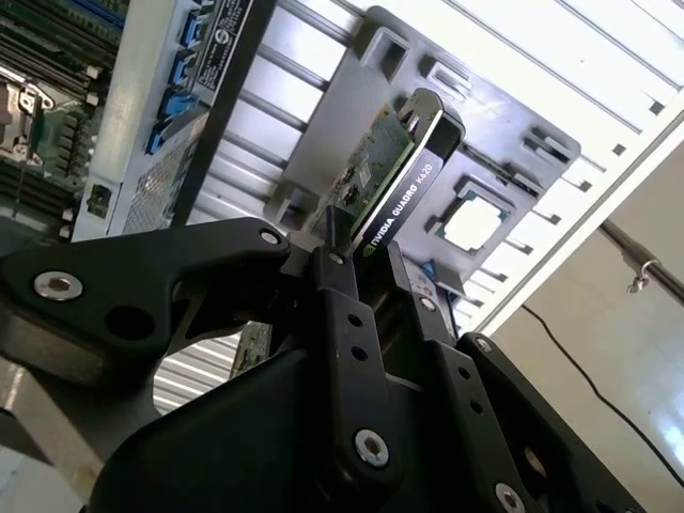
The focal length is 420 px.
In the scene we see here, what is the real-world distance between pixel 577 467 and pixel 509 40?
0.337 meters

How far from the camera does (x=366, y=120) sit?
35.8cm

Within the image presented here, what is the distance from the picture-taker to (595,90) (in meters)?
0.346

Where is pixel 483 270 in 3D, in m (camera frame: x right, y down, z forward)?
(0.149, 0.016, 0.441)

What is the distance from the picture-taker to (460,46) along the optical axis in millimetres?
331

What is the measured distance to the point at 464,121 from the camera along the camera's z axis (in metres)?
0.355

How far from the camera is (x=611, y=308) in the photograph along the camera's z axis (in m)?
1.568

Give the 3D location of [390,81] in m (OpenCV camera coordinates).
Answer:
(0.037, -0.130, 0.314)

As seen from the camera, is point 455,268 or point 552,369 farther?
point 552,369

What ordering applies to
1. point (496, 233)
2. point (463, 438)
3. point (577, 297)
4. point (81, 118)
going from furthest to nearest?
point (577, 297)
point (496, 233)
point (81, 118)
point (463, 438)

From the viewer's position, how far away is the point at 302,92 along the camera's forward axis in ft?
1.155

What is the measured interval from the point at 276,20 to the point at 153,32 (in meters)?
0.172

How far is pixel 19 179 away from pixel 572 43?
0.482 meters

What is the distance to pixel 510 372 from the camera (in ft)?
0.346

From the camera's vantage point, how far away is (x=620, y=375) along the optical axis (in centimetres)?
175.4

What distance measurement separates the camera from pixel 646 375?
69.32 inches

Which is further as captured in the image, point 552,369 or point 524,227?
point 552,369

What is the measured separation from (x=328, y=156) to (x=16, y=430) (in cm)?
33.1

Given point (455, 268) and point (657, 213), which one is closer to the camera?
point (455, 268)

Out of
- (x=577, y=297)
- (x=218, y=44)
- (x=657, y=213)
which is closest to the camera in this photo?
(x=218, y=44)

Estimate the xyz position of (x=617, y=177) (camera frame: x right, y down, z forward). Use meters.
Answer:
(0.254, -0.071, 0.385)

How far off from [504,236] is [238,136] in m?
0.267
